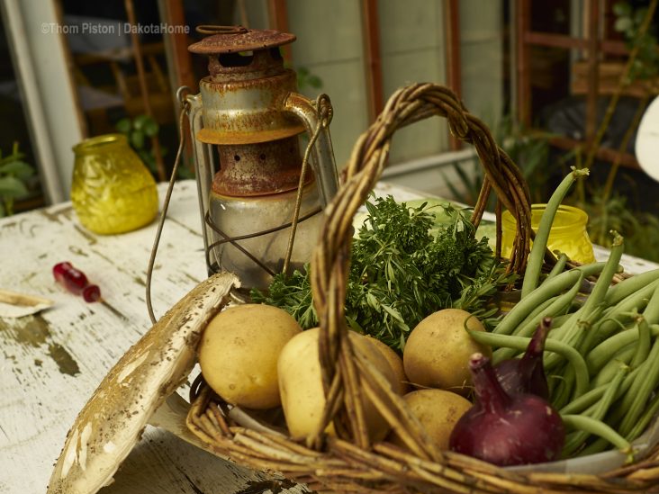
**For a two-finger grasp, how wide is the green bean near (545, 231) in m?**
Best guess: 0.009 metres.

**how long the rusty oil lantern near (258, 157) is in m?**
Approximately 0.223 metres.

